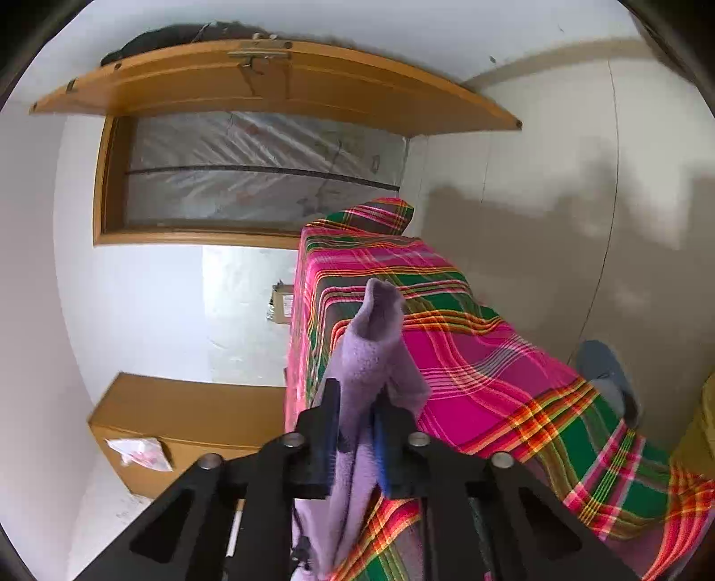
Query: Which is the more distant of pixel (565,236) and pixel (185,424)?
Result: pixel (185,424)
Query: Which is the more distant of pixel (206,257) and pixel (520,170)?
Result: pixel (206,257)
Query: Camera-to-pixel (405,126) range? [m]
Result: 1.27 m
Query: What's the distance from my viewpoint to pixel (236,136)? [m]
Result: 1.35 m
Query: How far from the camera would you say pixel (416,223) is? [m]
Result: 1.51 m
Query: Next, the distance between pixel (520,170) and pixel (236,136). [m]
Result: 1.59 m
